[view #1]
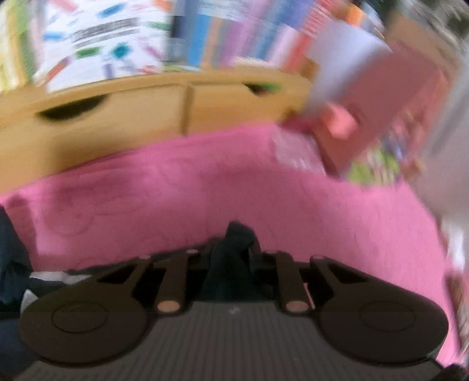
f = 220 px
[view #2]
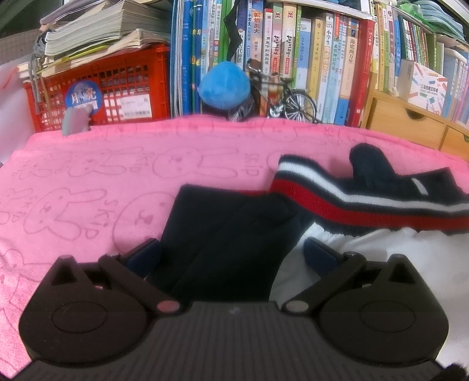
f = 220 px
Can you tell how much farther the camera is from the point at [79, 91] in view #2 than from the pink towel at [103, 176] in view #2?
3.4 inches
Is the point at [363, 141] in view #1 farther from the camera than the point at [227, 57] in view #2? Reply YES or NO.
NO
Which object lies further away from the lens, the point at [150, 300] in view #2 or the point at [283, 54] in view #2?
the point at [283, 54] in view #2
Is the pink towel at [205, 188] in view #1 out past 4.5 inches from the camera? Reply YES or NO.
YES
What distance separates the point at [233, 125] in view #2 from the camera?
12.9 inches
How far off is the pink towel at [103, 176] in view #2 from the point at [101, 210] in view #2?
2.4 inches
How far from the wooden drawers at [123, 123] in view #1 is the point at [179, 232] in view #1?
4.8 inches
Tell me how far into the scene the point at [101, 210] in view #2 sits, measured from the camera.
7.0 inches
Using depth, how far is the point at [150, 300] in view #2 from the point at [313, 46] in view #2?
16.9 inches
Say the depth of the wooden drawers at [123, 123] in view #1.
7.5 inches
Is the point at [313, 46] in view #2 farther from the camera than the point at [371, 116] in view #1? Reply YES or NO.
YES
